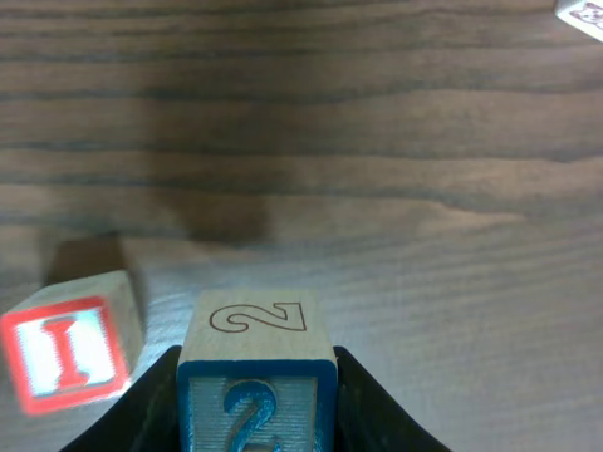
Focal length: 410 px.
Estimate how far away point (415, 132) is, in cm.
14.9
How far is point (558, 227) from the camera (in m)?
0.159
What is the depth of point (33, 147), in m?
0.136
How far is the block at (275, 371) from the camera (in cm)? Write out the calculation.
Actual size ≈ 2.9 cm
Endpoints: (177, 371), (336, 371)
Apparent size = 336 - 177 = 159 px
Distance from the camera = focal length × actual size / apparent size = 410 × 2.9 / 159 = 7.5 cm
